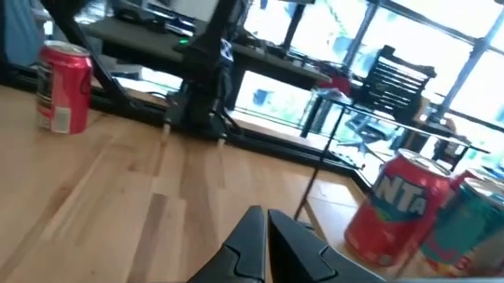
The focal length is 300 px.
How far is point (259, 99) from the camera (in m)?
3.54
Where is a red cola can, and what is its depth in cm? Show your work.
Pixel: (392, 222)
Edge pixels: (368, 261), (430, 159)
Span in the image = sqrt((430 - 368)^2 + (261 - 159)^2) = 119 px
Physical span ≈ 12.5 cm
Distance from the camera = focal length * physical span / span in the image = 300 * 12.5 / 119 = 31.5 cm
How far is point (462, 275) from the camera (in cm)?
23.8
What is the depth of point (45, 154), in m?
0.39
